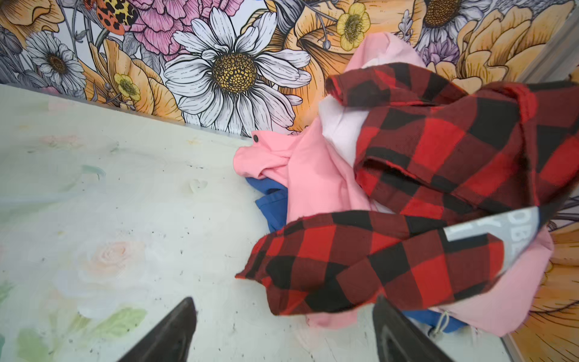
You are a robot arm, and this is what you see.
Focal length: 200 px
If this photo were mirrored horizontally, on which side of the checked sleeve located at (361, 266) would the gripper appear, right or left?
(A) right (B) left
(A) right
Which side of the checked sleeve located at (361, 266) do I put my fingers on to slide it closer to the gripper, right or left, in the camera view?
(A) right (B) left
(A) right
